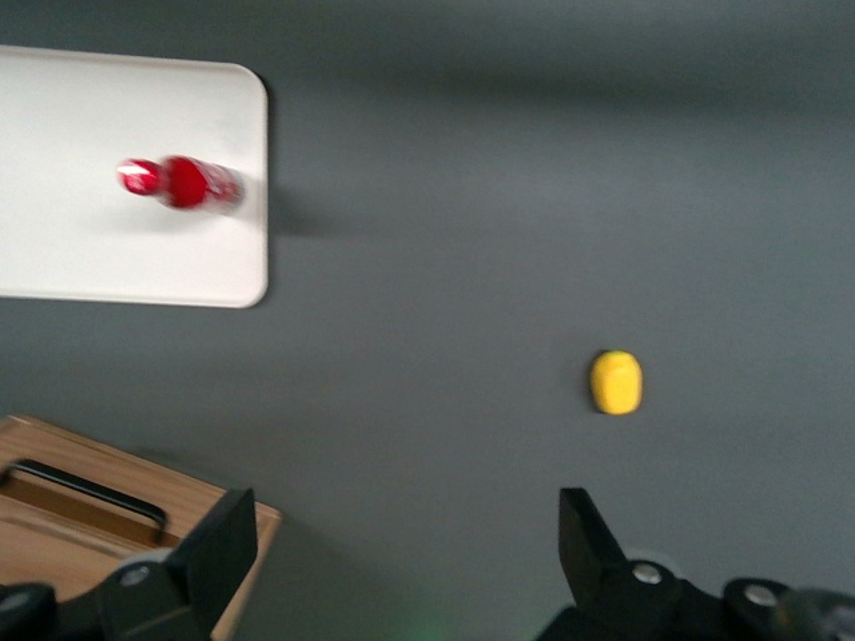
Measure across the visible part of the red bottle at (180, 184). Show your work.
Actual size ≈ 4.4 cm
Endpoints: (180, 156), (180, 207)
Apparent size = 207 - 156 = 51 px
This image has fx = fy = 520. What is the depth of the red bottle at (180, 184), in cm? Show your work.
Depth = focal length · actual size / apparent size = 520 · 4.4 / 51 = 44.9 cm
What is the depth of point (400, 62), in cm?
56.4
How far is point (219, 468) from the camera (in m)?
0.642
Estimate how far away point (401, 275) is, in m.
0.608
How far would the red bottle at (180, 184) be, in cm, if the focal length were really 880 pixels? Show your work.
Depth = focal length · actual size / apparent size = 880 · 4.4 / 51 = 75.9 cm
